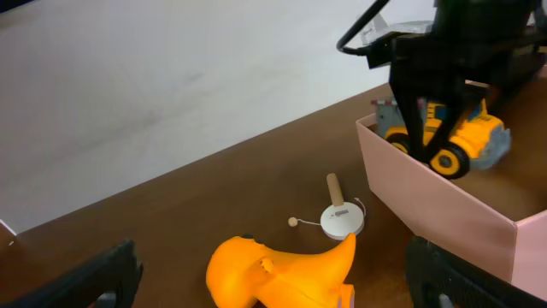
What forward advance puts the fingertips level with the orange toy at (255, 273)? A rough figure will do. -> About 10cm, forward only.
What forward advance puts the fingertips level with the white disc? A rough figure will do. -> About 19cm, forward only.
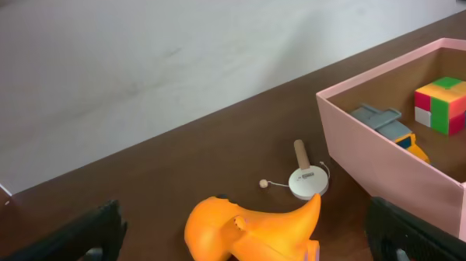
What forward advance puts the fingertips level with the orange toy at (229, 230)? A rough figure will do. -> About 10cm, forward only.
What forward advance puts the fingertips level with the box at (442, 190)? A rough figure will do. -> About 7cm, forward only.
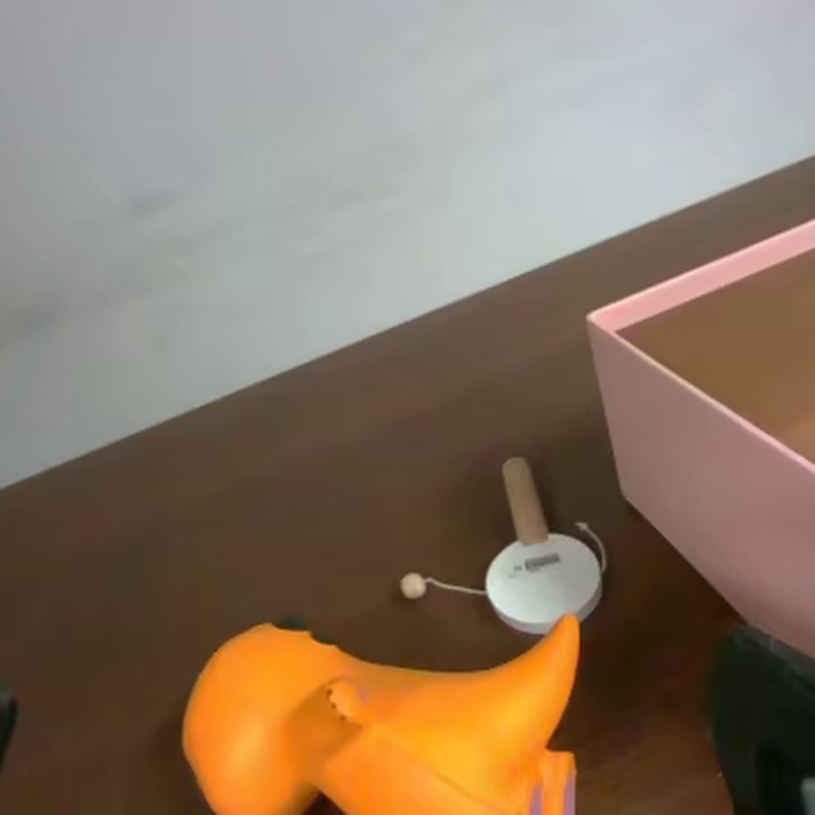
What forward advance puts the fingertips level with the orange toy? A rough figure will do. -> About 8cm, forward only.
What forward advance puts the fingertips level with the white disc? A rough figure will do. -> About 19cm, forward only.
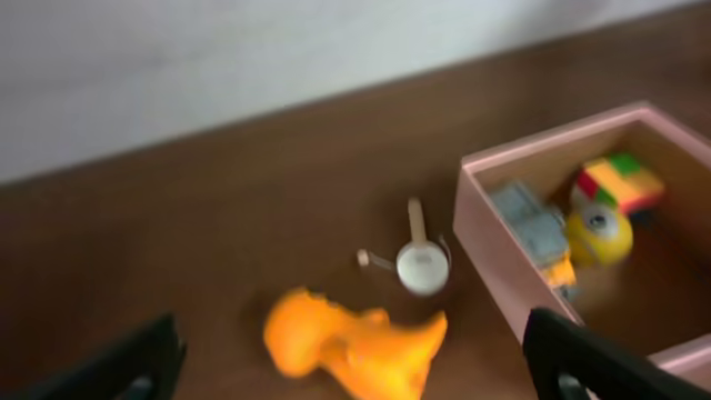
What forward advance puts the fingertips level with the yellow toy at (376, 355)? A rough figure will do. -> About 11cm, forward only.
What forward advance puts the fingertips level with the box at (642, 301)? A rough figure will do. -> About 17cm, forward only.
